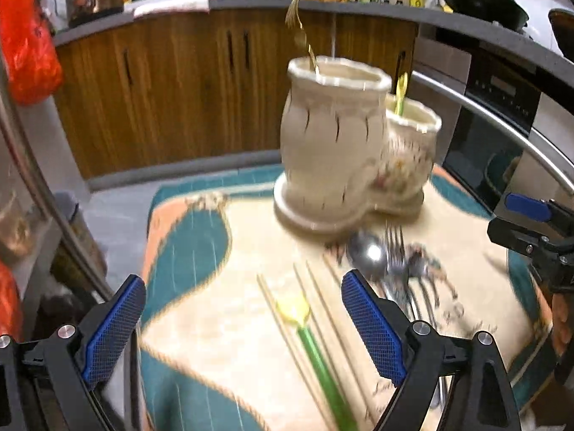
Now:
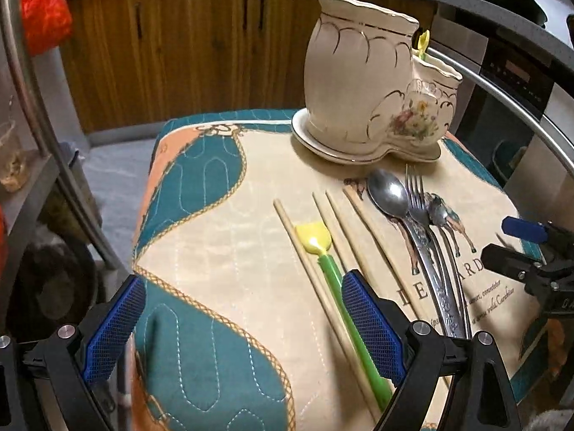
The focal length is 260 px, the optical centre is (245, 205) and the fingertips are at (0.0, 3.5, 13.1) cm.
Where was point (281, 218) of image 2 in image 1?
[263, 293]
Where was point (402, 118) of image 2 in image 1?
[379, 179]
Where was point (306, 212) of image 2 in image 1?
[287, 284]
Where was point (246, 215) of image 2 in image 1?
[233, 291]
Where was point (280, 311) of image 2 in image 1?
[263, 377]
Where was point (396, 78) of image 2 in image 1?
[369, 148]
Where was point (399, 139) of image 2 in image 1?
[378, 197]
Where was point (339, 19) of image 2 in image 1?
[309, 93]
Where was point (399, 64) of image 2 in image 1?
[371, 135]
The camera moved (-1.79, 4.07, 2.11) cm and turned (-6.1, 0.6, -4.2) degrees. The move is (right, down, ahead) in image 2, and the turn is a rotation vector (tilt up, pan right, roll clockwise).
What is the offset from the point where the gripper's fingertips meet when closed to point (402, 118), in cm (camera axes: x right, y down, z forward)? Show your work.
Same point in image 1: (379, 179)
Lens distortion: too large to triangulate
Depth by eye: about 19.2 cm
Right of the camera: about 14.0 cm
Down from the camera: about -7.8 cm
Offset = (right, down, depth) - fingertips = (14.0, -7.8, 19.2) - (0.0, 3.5, 13.1) = (14.0, -11.3, 6.1) cm
Between the fingers? no
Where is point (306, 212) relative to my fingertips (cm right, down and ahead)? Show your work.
Same point in image 1: (287, 284)
Lens distortion: too large to triangulate
Depth by eye: about 19.5 cm
Right of the camera = (x - centre x) * depth / focal length = (306 - 245) * 19.5 / 260 = 4.6 cm
Down from the camera = (y - centre y) * depth / focal length = (212 - 205) * 19.5 / 260 = 0.5 cm
Offset = (right, down, depth) - fingertips = (4.6, 0.5, 19.5) - (0.0, 3.5, 13.1) = (4.6, -3.0, 6.4) cm
Between the fingers? no
